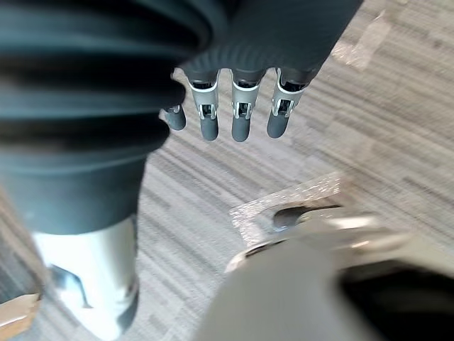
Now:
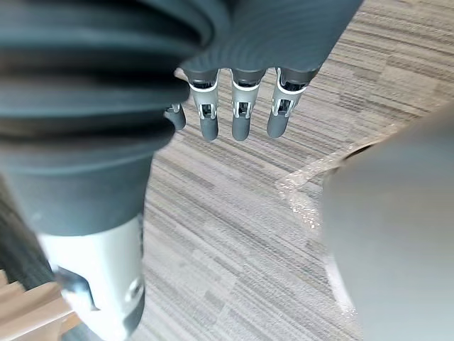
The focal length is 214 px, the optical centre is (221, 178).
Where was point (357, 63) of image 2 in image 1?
[309, 115]
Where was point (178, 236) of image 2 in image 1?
hidden
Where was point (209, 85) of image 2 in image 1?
on the gripper
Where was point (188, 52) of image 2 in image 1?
on the gripper
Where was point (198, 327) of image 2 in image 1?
out of view
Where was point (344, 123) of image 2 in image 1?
[294, 165]
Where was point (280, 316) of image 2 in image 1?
out of view
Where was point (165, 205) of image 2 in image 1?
hidden
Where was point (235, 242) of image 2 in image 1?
[185, 266]
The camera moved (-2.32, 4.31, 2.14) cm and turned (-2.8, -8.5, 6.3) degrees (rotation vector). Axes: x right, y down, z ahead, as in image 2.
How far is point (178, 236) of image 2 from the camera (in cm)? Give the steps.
In image 1: hidden, so can't triangulate
Depth: about 68.7 cm
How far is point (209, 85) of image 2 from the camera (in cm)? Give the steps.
In image 1: it moves with the camera, so can't triangulate
Depth: about 11.8 cm
